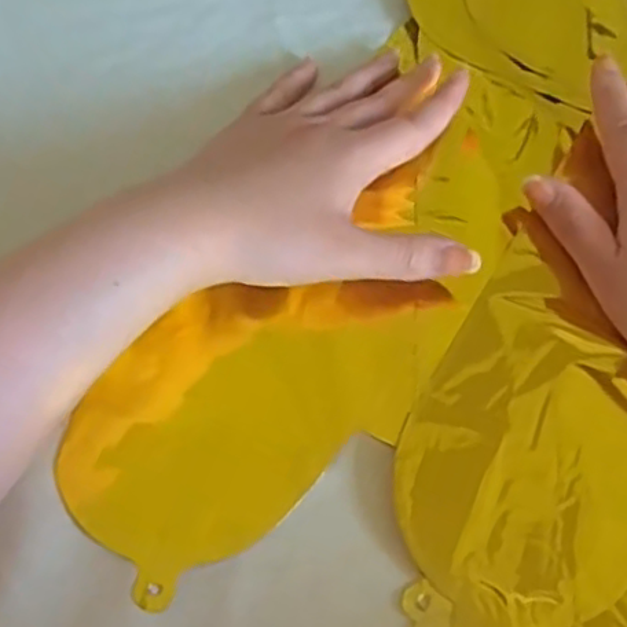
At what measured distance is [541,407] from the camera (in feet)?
1.16

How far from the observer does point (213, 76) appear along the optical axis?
43.6 centimetres

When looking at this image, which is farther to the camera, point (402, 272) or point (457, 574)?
point (402, 272)

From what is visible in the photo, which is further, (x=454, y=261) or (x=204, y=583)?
(x=454, y=261)

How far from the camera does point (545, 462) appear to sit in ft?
1.13

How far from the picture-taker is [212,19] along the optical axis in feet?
1.51

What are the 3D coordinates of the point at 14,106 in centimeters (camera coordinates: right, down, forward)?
(-15.3, -10.6, 43.3)

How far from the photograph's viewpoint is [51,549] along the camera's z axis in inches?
12.67

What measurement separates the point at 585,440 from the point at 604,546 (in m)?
0.04

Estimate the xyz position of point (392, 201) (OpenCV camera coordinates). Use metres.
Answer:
(0.040, -0.055, 0.417)

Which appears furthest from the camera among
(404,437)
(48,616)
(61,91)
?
(61,91)

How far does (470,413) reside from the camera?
35.3 centimetres

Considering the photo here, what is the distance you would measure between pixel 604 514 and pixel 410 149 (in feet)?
0.59

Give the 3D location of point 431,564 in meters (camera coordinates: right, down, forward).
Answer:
(0.047, 0.099, 0.327)

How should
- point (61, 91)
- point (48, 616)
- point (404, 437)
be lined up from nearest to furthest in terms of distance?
point (48, 616), point (404, 437), point (61, 91)

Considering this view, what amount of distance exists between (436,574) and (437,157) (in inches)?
8.04

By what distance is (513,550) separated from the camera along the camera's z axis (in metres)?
0.33

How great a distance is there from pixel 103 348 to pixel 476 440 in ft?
0.52

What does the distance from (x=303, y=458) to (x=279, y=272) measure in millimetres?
79

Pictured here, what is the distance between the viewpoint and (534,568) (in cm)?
32.3

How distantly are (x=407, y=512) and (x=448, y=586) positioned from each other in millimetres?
32

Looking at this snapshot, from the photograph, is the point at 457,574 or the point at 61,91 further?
the point at 61,91

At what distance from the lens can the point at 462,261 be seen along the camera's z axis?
361 mm
